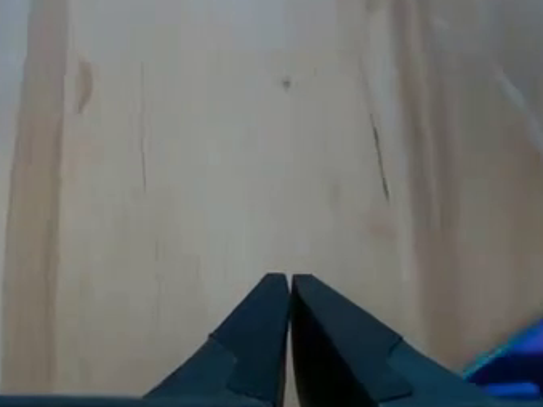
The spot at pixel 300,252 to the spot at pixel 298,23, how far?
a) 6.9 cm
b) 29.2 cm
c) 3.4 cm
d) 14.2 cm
a) 6.9 cm
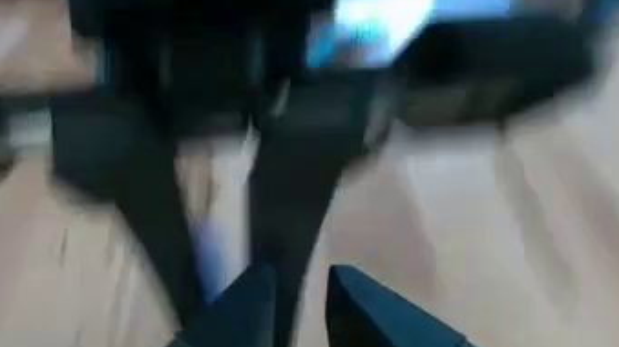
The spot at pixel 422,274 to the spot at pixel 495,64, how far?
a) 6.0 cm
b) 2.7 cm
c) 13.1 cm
c) 13.1 cm
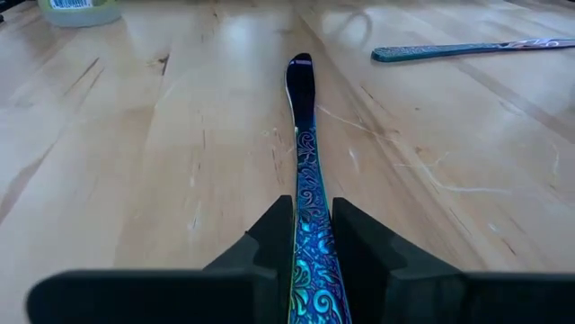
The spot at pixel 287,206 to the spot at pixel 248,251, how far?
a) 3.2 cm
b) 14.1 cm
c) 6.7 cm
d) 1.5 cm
a) 3.2 cm
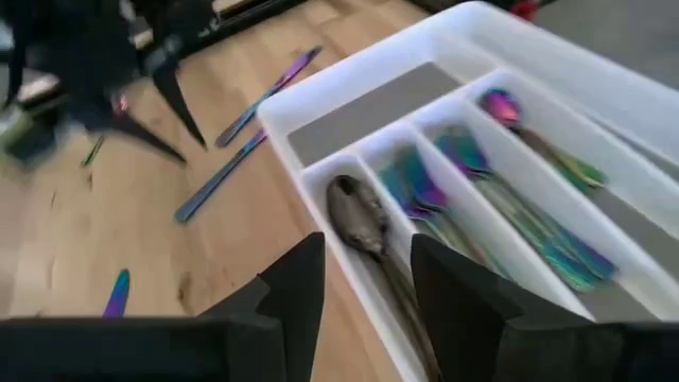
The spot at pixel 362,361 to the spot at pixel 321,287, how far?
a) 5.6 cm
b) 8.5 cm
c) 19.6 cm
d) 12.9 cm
c) 19.6 cm
